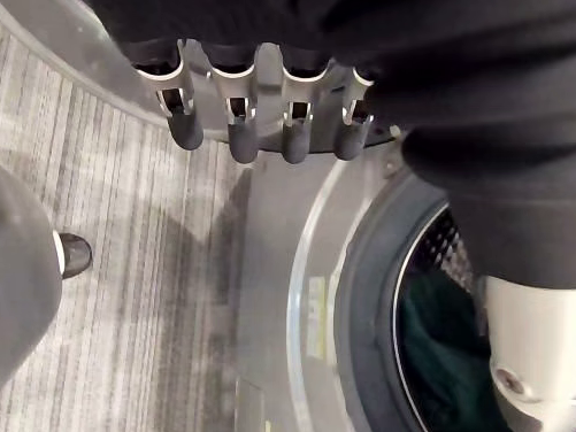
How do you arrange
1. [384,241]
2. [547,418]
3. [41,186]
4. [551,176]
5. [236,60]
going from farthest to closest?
[41,186]
[384,241]
[236,60]
[547,418]
[551,176]

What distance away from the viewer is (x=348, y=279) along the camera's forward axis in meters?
0.366

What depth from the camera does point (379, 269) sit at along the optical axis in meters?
0.365

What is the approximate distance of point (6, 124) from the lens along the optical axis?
50.6cm

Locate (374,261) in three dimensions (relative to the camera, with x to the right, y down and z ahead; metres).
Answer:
(0.092, 0.048, 0.364)

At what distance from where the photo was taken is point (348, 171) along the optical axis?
1.278 feet

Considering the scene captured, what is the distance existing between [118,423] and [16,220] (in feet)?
1.401

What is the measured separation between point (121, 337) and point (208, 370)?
14.5cm

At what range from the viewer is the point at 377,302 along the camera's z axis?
36.6cm

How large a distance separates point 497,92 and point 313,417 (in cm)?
40.9

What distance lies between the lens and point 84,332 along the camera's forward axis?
0.519m

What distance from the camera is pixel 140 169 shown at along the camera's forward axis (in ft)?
1.899

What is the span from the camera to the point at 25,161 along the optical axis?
511 millimetres

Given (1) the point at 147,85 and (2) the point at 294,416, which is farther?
(2) the point at 294,416

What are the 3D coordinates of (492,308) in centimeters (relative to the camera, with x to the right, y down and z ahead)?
(5.0, 2.3, 8.3)

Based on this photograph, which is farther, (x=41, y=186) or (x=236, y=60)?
(x=41, y=186)

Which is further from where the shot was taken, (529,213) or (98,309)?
(98,309)

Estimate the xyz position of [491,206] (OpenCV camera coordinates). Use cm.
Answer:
(3.8, -0.2, 6.3)

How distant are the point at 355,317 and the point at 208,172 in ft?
1.266

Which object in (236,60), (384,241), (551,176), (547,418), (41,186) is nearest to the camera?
(551,176)

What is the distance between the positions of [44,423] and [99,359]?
0.310ft

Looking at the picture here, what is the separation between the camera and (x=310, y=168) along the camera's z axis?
1.458ft

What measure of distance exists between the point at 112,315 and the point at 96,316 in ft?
0.066
